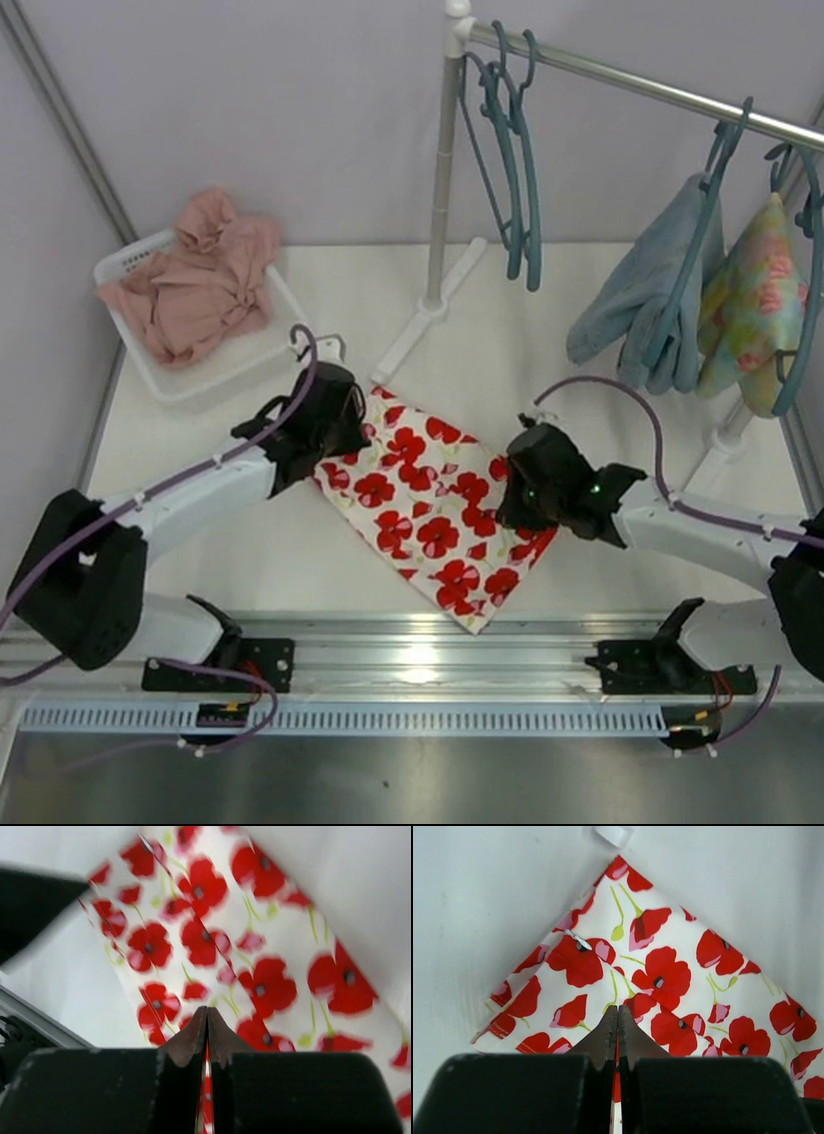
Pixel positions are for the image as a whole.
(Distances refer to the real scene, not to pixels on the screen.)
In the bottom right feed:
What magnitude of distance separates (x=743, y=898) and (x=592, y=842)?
0.554 ft

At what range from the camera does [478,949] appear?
0.202 metres

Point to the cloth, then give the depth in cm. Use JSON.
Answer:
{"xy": [628, 968], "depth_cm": 23.0}

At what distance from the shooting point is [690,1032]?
0.814 ft

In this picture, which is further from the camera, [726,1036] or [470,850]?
[726,1036]

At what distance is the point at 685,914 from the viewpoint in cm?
24.2

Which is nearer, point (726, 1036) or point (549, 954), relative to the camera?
point (549, 954)

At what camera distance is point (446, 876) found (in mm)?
195

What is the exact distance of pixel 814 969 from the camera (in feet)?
0.962

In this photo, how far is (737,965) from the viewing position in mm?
254

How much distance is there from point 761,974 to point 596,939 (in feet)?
0.592

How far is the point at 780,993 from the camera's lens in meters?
0.271

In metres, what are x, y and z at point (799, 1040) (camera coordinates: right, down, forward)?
(0.208, 0.068, 0.283)

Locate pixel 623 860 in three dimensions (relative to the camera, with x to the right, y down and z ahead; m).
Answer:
(0.004, -0.107, 0.222)

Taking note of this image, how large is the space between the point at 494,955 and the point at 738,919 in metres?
0.243

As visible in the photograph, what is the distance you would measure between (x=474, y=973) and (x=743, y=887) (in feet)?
0.908

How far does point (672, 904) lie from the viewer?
23.9cm

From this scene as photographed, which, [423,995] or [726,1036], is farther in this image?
[726,1036]
